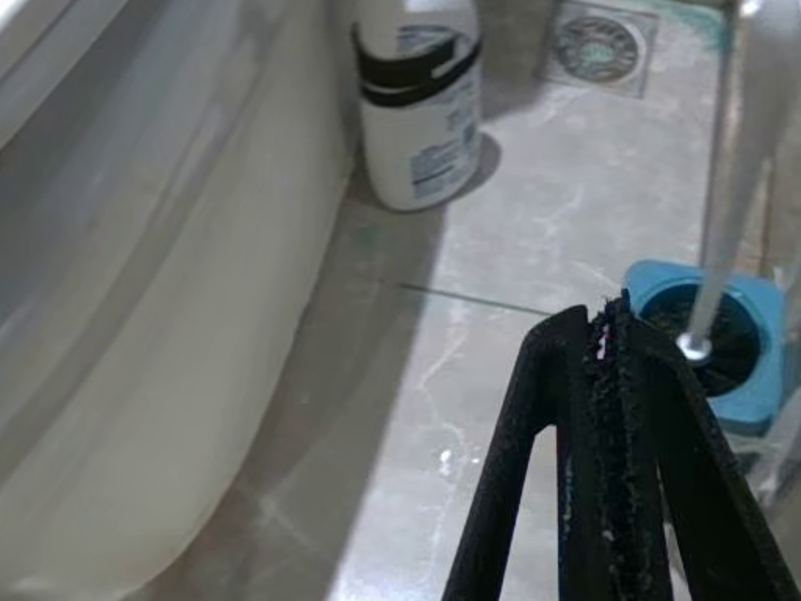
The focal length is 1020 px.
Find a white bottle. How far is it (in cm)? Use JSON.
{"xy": [420, 61], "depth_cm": 66.1}
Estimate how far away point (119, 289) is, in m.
0.402
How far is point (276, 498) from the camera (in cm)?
70.2
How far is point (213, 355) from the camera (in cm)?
63.4
